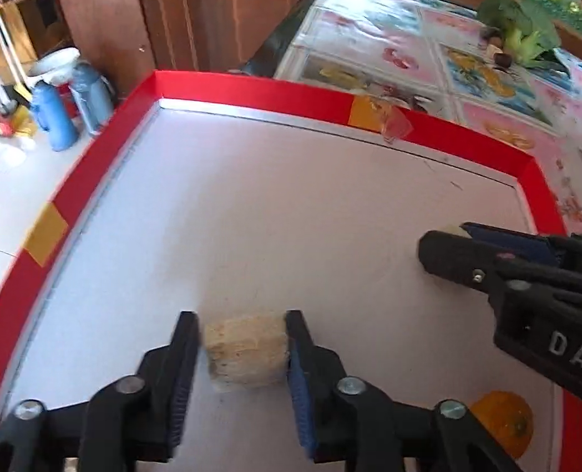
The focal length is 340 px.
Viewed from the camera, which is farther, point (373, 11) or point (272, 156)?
point (373, 11)

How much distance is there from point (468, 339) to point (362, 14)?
1.333 ft

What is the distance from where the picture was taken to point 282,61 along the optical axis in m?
0.262

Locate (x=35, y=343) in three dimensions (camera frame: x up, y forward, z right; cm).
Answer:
(-4.7, 11.0, -10.7)

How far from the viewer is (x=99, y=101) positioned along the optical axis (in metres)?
1.221

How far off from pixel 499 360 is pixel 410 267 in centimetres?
6.5

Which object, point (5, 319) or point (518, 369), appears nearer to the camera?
point (5, 319)

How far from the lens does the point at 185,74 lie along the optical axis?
0.186 m

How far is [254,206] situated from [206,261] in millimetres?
37

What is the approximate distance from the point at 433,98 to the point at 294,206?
0.192 metres

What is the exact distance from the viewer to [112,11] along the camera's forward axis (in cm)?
100.5

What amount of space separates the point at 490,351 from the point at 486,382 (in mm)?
15

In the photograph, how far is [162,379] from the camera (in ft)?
0.250

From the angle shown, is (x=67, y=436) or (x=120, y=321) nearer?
(x=67, y=436)

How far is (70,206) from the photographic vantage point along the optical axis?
133 mm

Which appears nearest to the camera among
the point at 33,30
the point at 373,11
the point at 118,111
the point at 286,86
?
the point at 118,111

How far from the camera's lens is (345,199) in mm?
173

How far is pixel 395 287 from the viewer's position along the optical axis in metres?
0.147

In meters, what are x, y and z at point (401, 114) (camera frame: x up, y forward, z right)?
(0.069, 0.181, 0.065)

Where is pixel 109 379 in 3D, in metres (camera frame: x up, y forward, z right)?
(-0.056, 0.109, -0.068)

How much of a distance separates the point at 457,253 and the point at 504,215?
3.77 inches

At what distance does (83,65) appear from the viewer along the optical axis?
1.135 meters

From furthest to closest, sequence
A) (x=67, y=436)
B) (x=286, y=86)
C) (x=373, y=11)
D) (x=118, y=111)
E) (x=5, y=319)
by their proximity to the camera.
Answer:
(x=373, y=11) > (x=286, y=86) > (x=118, y=111) > (x=5, y=319) > (x=67, y=436)
